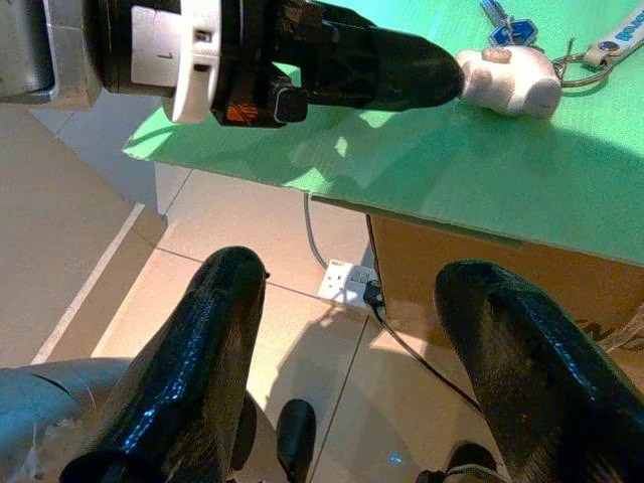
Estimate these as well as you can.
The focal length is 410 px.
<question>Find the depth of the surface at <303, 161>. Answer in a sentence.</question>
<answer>The z-distance from the camera to the surface at <303, 161> is 7.4 inches.</answer>
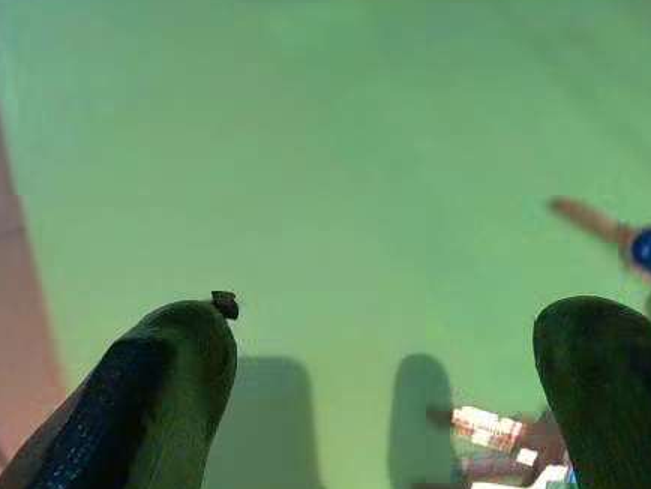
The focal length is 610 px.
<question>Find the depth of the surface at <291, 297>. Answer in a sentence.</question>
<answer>The z-distance from the camera to the surface at <291, 297> is 7.6 inches.</answer>
